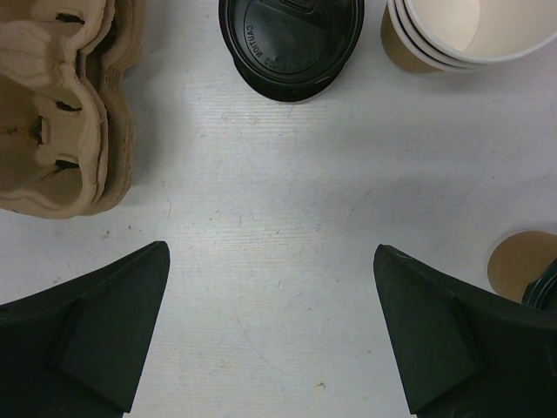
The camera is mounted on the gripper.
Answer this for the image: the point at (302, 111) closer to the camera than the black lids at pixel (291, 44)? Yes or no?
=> no
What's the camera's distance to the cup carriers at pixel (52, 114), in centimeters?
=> about 25.3 centimeters
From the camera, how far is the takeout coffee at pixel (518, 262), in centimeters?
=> about 25.0 centimeters
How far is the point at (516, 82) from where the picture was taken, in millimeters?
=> about 270 millimeters
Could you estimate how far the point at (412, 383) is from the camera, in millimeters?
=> about 108 millimeters
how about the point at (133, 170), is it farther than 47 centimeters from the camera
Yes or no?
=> no
